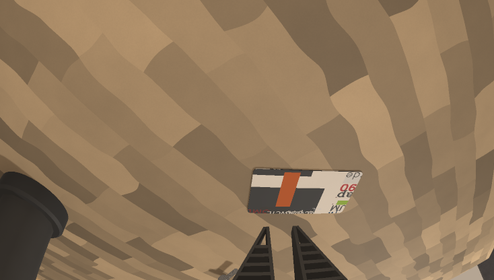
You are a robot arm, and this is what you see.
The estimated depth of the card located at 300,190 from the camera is 20.5 cm.
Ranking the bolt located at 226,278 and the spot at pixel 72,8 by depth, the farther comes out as the bolt located at 226,278.
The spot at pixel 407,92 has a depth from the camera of 15.0 cm.
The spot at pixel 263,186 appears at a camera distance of 20.1 cm.
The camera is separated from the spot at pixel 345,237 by 26.1 cm.
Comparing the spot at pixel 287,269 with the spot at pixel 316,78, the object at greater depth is the spot at pixel 287,269.
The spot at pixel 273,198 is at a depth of 21.0 cm.
